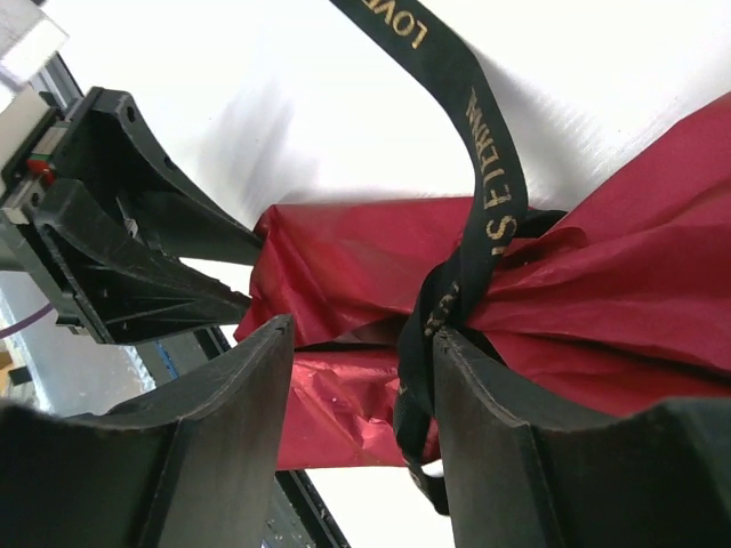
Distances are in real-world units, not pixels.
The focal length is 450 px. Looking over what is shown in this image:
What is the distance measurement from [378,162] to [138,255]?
0.407ft

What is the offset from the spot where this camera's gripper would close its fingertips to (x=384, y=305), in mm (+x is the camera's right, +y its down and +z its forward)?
(10, -4, 50)

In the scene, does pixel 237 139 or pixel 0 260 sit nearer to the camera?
pixel 0 260

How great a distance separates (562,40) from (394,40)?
0.071 meters

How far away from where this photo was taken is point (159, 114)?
1.162 feet

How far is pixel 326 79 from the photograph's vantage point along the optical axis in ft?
0.790

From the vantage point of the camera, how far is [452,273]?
154mm

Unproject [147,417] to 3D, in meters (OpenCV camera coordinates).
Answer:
(-0.032, 0.021, 0.064)

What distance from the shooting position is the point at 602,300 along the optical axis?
142mm

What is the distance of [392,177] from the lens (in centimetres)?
22.5

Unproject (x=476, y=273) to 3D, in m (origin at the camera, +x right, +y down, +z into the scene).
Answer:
(0.036, 0.000, 0.146)

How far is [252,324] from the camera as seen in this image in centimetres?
24.0

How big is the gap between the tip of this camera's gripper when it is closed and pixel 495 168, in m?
0.071

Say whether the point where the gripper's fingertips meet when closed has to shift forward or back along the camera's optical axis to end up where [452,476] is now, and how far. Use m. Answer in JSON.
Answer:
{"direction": "back", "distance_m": 0.040}

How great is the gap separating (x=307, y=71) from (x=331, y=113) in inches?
1.18

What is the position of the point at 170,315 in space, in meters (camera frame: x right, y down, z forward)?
(-0.109, 0.023, 0.248)

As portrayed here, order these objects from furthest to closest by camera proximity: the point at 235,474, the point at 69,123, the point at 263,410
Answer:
the point at 69,123 → the point at 263,410 → the point at 235,474

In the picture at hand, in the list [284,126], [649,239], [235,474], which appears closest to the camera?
[235,474]

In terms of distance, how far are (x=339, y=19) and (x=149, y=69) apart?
0.204 m

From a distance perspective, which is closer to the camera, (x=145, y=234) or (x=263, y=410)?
(x=263, y=410)

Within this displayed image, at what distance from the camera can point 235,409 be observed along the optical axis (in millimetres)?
85

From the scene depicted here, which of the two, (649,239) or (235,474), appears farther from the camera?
(649,239)

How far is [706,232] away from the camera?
125mm

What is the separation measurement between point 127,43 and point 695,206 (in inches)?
16.28

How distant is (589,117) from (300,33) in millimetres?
163

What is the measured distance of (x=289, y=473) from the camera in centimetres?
32.9

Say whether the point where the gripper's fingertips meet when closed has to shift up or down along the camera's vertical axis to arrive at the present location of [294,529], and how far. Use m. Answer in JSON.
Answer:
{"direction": "down", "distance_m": 0.176}
